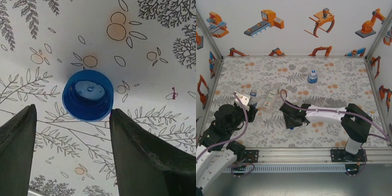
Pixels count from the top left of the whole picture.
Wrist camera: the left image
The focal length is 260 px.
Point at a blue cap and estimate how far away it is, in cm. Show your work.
Pixel: (87, 95)
Edge pixels: (62, 95), (113, 95)
Apparent span = 113 − 62 = 51 px
Physical span ≈ 3.1 cm
Depth = focal length × physical span / apparent span = 260 × 3.1 / 51 = 15.8 cm
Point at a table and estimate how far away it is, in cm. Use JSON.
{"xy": [180, 1], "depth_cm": 13.0}
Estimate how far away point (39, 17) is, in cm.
15.0
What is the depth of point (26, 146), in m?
0.115
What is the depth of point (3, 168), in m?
0.081
